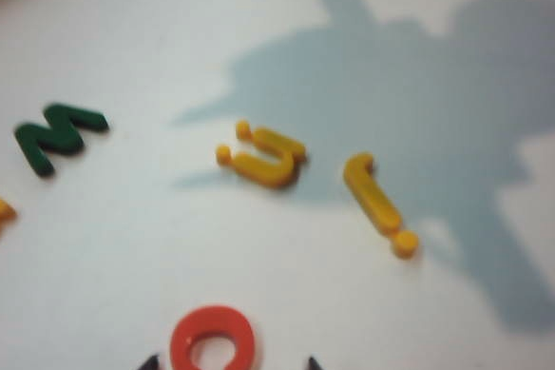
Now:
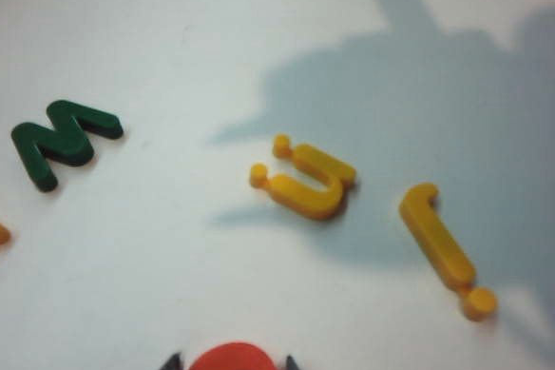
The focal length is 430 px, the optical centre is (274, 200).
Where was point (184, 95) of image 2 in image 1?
[159, 94]
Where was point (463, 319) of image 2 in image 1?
[393, 258]
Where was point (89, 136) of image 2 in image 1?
[80, 131]
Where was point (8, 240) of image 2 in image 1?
[13, 217]
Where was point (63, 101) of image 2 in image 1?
[56, 102]
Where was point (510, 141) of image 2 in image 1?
[438, 115]
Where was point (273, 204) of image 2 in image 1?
[236, 178]
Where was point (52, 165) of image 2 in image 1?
[49, 156]
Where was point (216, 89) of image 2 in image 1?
[186, 88]
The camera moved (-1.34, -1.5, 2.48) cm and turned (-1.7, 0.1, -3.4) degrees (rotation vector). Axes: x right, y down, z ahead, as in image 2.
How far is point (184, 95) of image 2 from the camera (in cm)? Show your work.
Match in image 1: (159, 94)
Lens distortion: small
With the camera's turn undone = (159, 94) rotated by (1.7, -0.1, 3.4) degrees = (164, 74)
Disparity in y = 74 - 95 = -21 px
Pixels from centre = 74 - 200 = -126 px
Depth = (focal length * move down - pixels from centre * move ahead) / disparity = (430 * (-1.5) - (-126) * 2.48) / (-21) = (-645 - (-312.48)) / (-21) = -332.52 / (-21) = 15.8 cm
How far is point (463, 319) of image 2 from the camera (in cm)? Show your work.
Match in image 1: (393, 258)
Lens distortion: small
With the camera's turn undone = (393, 258) rotated by (1.7, -0.1, 3.4) degrees = (388, 252)
Disparity in x = 388 - 463 = -75 px
Pixels from centre = 388 - 274 = 114 px
Depth = (focal length * move right - pixels from centre * move ahead) / disparity = (430 * (-1.34) - 114 * 2.48) / (-75) = (-576.2 - 282.72) / (-75) = -858.92 / (-75) = 11.5 cm
